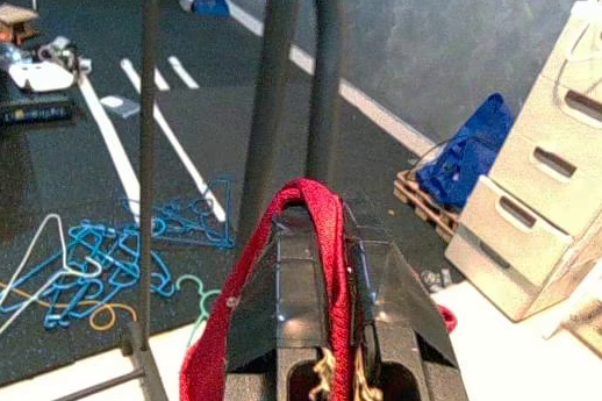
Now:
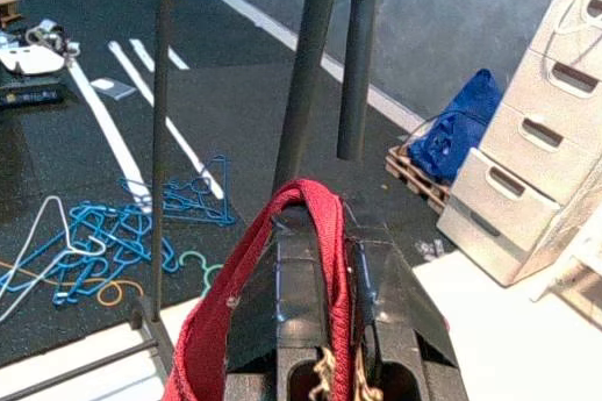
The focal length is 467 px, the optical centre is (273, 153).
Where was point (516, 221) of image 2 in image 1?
[527, 253]
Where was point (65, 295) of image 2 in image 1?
[57, 318]
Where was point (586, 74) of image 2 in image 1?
[600, 104]
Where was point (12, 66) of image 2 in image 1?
[22, 83]
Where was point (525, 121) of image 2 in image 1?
[537, 150]
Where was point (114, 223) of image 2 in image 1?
[112, 244]
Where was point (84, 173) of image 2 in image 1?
[86, 192]
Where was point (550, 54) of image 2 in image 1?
[562, 81]
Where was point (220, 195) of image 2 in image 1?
[222, 217]
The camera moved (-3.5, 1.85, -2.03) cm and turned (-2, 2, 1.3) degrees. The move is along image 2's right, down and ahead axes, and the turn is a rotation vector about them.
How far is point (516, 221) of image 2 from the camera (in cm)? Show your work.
Match in image 1: (527, 253)
Lens distortion: small
Corrected for the turn = (527, 253) rotated by (2, -2, -1.3) degrees = (507, 229)
Parallax in x = 507 − 516 = -9 px, too small to triangulate
Depth ≈ 125.5 cm
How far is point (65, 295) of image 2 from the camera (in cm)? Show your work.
Match in image 1: (57, 318)
Lens distortion: small
Corrected for the turn = (57, 318) rotated by (2, -2, -1.3) degrees = (43, 308)
Parallax in x = 43 − 65 = -22 px
Pixels from centre = 43 − 273 = -230 px
Depth = (focal length × move right − pixels from centre × move ahead) / parallax = (467 × (-3.5) − (-230) × (-2.03)) / (-22) = (-1634.5 − 466.9) / (-22) = -2101.4 / (-22) = 95.5 cm
